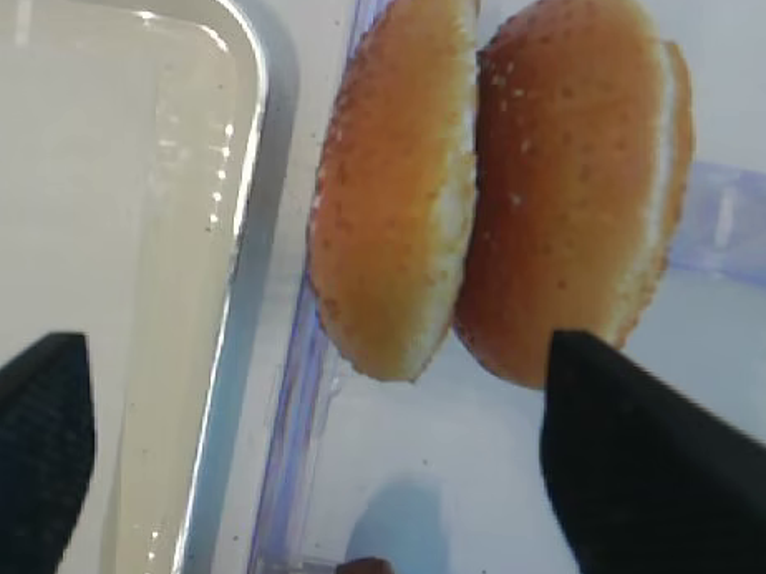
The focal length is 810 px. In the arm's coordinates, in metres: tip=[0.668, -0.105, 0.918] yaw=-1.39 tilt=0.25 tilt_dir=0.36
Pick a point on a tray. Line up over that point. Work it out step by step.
Tray: at (22, 143)
Going straight down, the gripper lands at: (325, 313)
Error right in the image ~ -0.095 m
Error up in the image ~ 0.031 m
Image right, in the arm's axes = (cos(yaw), sin(yaw)) = (cos(-1.39), sin(-1.39)) = (0.180, -0.984)
Image up, in the arm's axes = (-sin(yaw), cos(yaw)) = (0.984, 0.180)
Move = error right * image right + error up * image up = -0.095 * (0.180, -0.984) + 0.031 * (0.984, 0.180) = (0.013, 0.099) m
Goal = tip + move = (0.668, -0.105) + (0.013, 0.099) = (0.681, -0.006) m
Length of the move = sqrt(0.013**2 + 0.099**2) = 0.100 m
Lined up before moving (within 0.02 m)? 0.100 >= 0.02, so no
